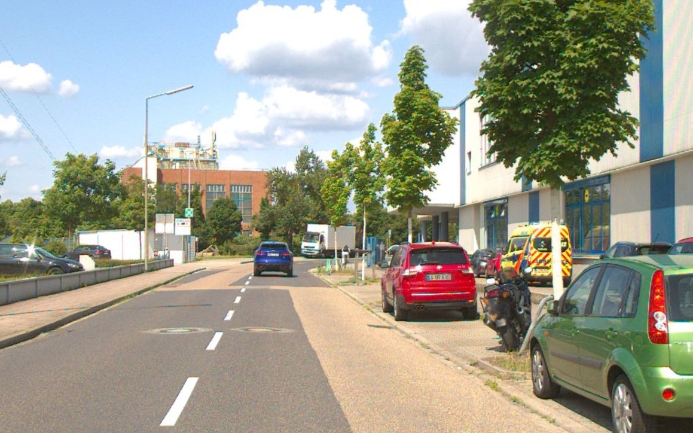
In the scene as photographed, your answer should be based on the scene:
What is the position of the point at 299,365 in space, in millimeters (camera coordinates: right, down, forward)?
(-633, 1891, 12789)

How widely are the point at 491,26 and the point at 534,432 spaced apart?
621 cm

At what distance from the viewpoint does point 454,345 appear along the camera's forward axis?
16162 mm

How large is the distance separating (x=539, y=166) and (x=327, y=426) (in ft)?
17.7

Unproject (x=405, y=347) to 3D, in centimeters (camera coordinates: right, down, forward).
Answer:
(99, 209, 1620)

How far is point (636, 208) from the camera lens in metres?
33.6

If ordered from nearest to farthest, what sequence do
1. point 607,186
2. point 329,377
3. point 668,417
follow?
point 668,417 → point 329,377 → point 607,186

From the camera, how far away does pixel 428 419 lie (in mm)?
8995

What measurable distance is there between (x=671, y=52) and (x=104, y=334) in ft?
65.1

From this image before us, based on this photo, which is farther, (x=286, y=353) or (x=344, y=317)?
(x=344, y=317)

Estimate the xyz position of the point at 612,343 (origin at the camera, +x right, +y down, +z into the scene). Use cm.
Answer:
(225, 103, 828)

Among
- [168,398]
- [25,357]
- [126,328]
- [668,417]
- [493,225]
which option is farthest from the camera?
[493,225]

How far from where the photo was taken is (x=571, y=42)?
1201 cm

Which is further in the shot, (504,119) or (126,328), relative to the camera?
(126,328)

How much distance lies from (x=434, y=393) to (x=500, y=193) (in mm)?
42991

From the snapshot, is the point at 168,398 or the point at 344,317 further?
the point at 344,317

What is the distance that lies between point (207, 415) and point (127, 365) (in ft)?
13.5

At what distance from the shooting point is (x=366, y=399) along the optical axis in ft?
32.9

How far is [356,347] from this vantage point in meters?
15.7

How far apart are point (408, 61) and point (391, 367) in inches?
582

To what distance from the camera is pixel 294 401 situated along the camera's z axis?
980cm

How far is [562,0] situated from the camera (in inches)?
478

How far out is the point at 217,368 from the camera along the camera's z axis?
12239mm
